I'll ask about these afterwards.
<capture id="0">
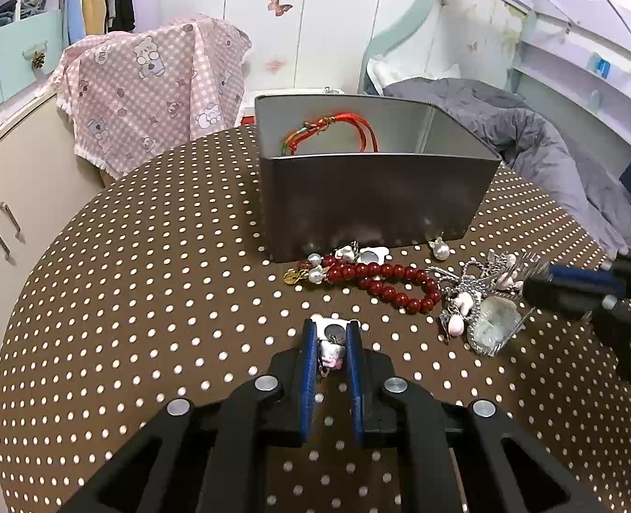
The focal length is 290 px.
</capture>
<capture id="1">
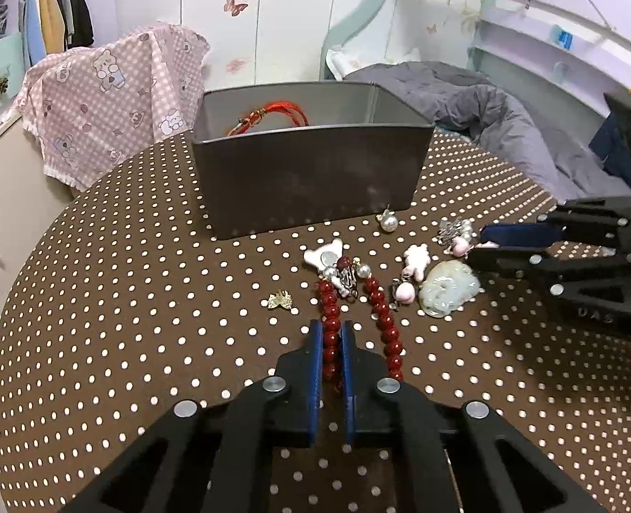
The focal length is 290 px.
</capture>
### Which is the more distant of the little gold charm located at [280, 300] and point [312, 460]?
little gold charm located at [280, 300]

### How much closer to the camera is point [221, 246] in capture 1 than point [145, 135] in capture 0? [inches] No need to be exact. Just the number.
22

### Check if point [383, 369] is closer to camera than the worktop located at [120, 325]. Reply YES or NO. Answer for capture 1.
YES

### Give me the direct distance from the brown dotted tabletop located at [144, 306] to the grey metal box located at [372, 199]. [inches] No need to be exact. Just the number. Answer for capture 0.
5

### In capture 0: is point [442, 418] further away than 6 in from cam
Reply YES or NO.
NO

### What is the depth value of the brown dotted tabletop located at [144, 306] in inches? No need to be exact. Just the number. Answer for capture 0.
5

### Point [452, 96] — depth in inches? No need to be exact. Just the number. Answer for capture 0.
44

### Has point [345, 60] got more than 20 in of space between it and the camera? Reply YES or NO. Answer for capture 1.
YES

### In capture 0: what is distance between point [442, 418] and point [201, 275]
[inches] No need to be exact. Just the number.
6

